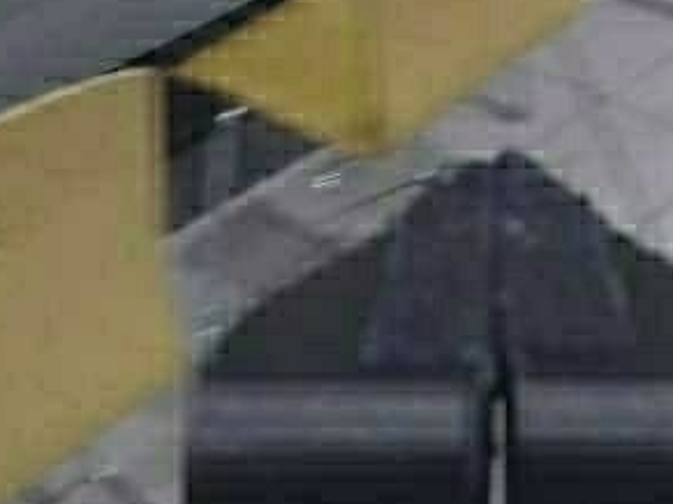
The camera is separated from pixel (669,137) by 7 ft.
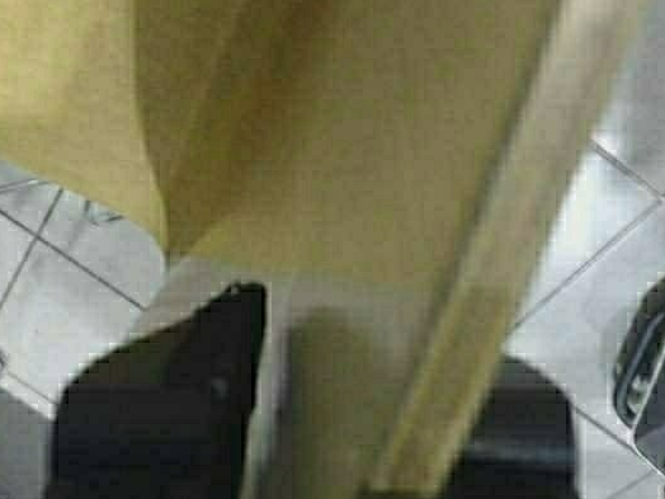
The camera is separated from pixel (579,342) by 3 ft.
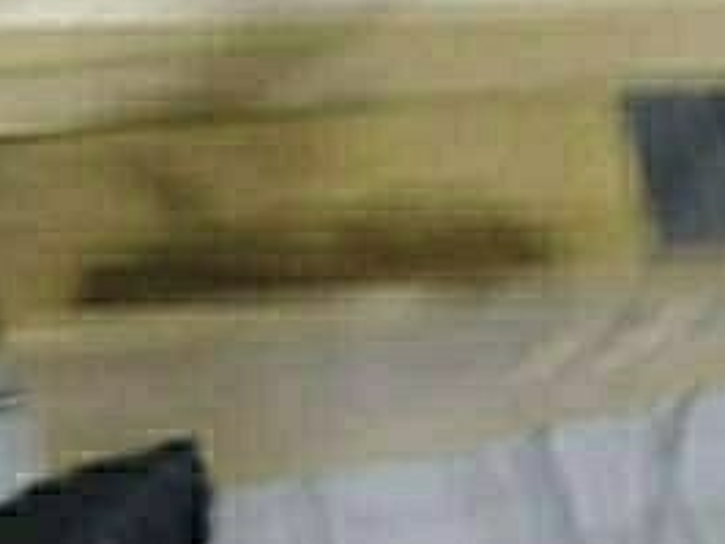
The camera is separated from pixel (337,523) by 4 ft.
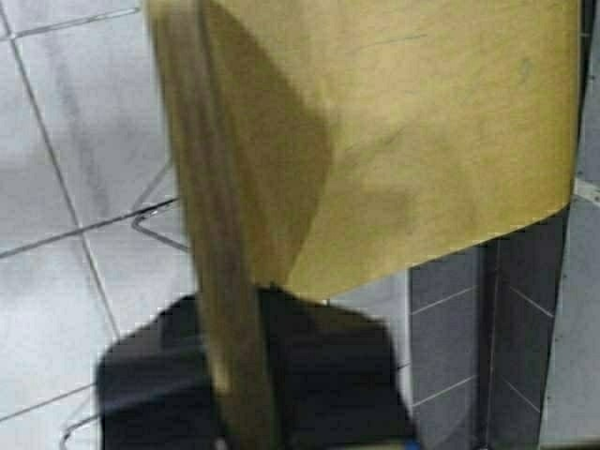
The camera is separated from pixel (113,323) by 3 ft.
